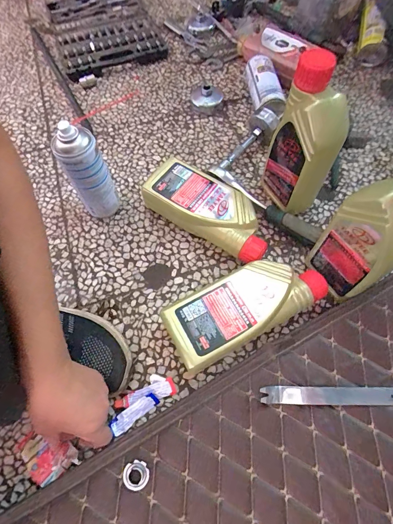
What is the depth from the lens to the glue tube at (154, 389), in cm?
42.9
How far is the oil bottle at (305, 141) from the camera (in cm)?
47.8
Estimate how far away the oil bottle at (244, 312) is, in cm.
45.4
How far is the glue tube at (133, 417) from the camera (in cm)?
41.8
